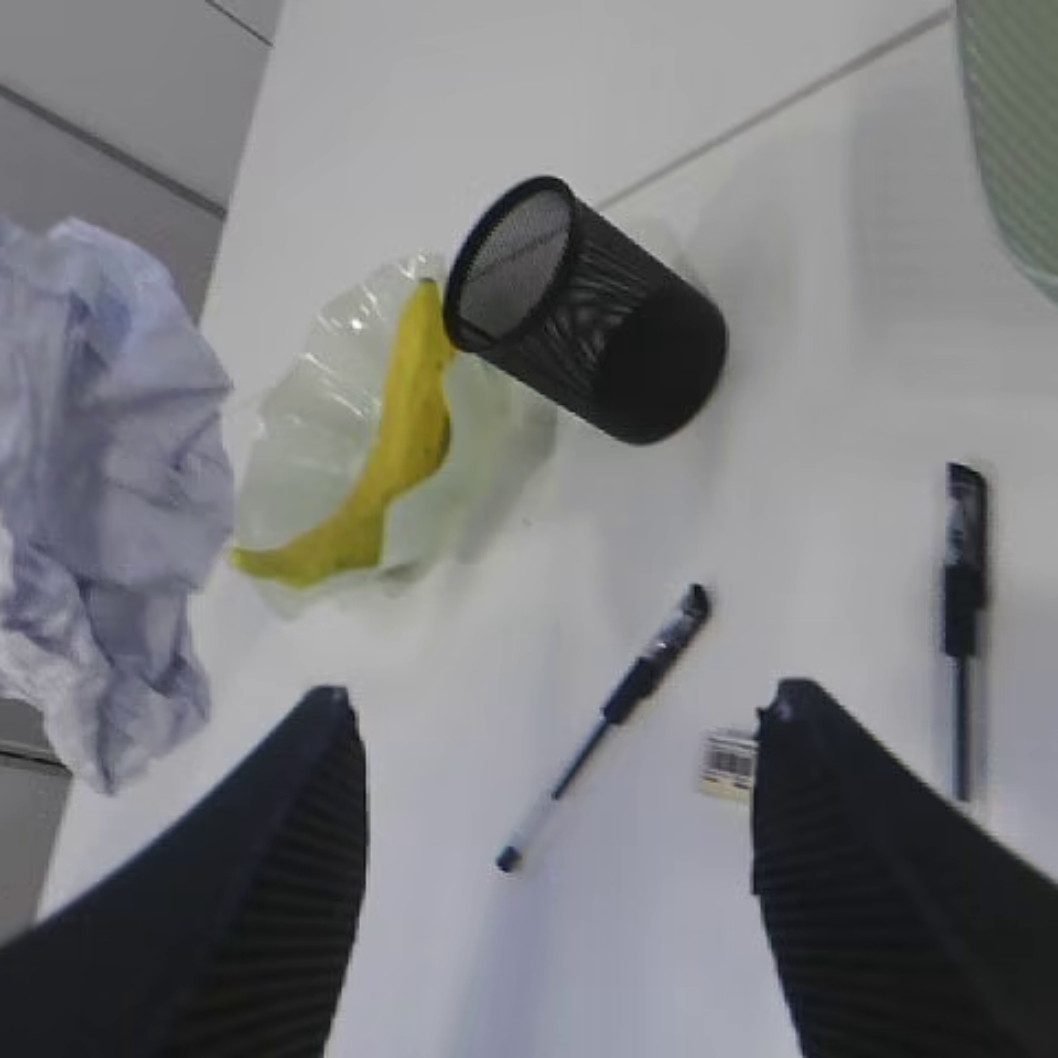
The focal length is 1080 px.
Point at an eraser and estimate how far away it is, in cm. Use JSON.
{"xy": [732, 763], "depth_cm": 40.6}
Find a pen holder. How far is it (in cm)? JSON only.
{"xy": [591, 320], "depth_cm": 44.6}
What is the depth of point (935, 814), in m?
0.089
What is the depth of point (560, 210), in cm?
47.7
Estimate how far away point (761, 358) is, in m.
0.478
